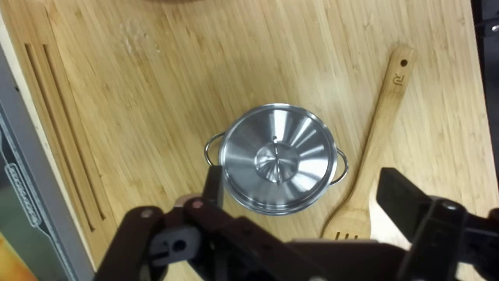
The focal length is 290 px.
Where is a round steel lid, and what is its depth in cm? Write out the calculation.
Position in the image: (278, 155)
Edge pixels: (268, 104), (289, 213)
Size in the image = √((289 - 268)² + (213 - 104)²) = 111 px
True size ≈ 11.7 cm
Distance from the camera = focal length · true size / size in the image = 290 · 11.7 / 111 = 30.6 cm
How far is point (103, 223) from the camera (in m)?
0.375
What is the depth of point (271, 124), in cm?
29.3
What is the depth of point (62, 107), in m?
0.332
